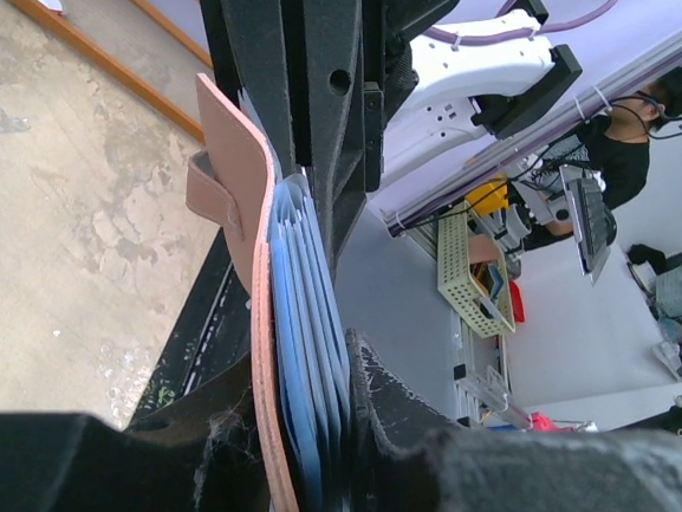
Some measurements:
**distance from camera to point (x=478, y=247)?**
About 107.3 centimeters.

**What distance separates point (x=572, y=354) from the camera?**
About 290.7 centimeters.

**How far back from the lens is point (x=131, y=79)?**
About 60.5 centimeters.

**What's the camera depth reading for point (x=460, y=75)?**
About 37.0 centimeters.

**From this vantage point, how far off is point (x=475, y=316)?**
About 103.5 centimeters.

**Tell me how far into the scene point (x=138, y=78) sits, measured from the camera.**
About 61.1 centimeters.

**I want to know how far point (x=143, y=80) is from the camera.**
About 61.7 centimeters.

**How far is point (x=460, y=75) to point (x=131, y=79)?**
About 44.9 centimeters.

